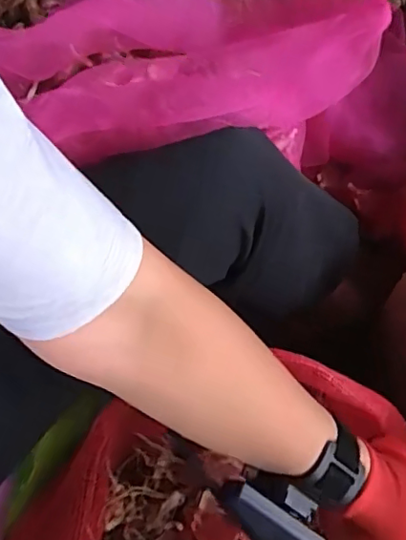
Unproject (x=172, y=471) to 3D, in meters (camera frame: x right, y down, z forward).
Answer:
(-0.026, 0.179, 0.543)

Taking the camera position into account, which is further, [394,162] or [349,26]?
[394,162]

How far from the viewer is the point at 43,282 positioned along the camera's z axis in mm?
261

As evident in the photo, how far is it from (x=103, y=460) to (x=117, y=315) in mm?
227

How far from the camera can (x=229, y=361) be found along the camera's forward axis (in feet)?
1.094

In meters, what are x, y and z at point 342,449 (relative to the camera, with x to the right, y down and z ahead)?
(0.092, 0.115, 0.378)

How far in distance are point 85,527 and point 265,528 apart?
0.176m

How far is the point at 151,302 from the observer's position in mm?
308

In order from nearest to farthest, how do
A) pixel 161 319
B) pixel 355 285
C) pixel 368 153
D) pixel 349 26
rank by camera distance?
1. pixel 161 319
2. pixel 349 26
3. pixel 355 285
4. pixel 368 153

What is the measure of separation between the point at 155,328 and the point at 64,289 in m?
0.063

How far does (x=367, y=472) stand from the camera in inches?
15.14

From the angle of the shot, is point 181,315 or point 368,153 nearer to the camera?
point 181,315

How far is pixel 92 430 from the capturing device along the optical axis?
47.8 centimetres

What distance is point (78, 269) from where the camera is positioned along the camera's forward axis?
0.266m

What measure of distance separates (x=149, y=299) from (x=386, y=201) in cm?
62.0

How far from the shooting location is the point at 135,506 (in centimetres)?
51.8

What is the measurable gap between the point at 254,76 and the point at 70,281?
0.881 ft

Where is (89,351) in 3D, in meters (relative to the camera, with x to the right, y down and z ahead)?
(-0.060, 0.041, 0.310)

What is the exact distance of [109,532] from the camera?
519 mm

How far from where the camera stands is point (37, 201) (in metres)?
0.246

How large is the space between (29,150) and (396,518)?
1.107 ft

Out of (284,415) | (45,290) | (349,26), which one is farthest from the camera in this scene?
(349,26)

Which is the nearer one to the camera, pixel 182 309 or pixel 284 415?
pixel 182 309
